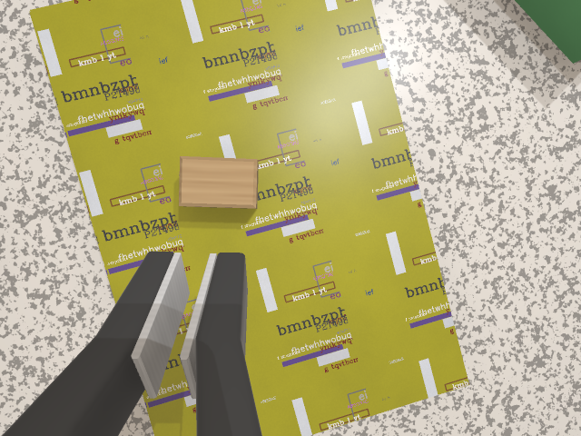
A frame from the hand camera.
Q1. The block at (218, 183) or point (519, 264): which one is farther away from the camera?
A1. point (519, 264)

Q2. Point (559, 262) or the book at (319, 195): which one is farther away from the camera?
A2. point (559, 262)

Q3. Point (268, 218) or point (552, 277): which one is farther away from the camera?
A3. point (552, 277)

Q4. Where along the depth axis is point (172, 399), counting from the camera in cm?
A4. 17.4

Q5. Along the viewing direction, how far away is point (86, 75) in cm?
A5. 16.8

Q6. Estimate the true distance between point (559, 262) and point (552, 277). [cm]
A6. 1.0

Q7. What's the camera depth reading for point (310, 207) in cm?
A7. 17.7

